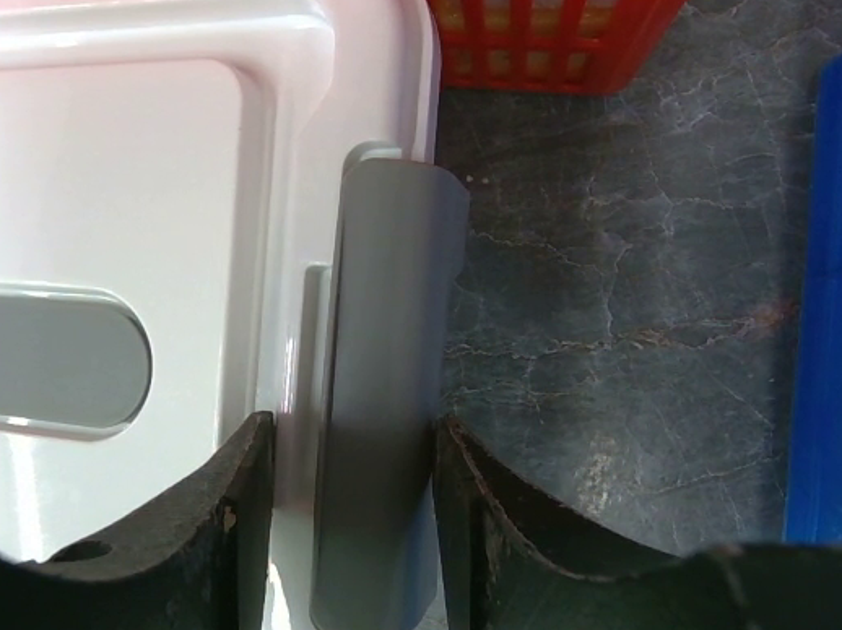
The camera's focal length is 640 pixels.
Query: What's the sideways correction so the jaws line up with the blue tray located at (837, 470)? Give it in m.
Result: 0.16 metres to the right
Query: By how much, and which way, is the grey latch located at (403, 210) off to the side of the gripper? Give it in m.
Result: 0.01 metres to the right
Query: What's the distance from my viewpoint to the blue tray? Give it in m.
Result: approximately 0.21 metres
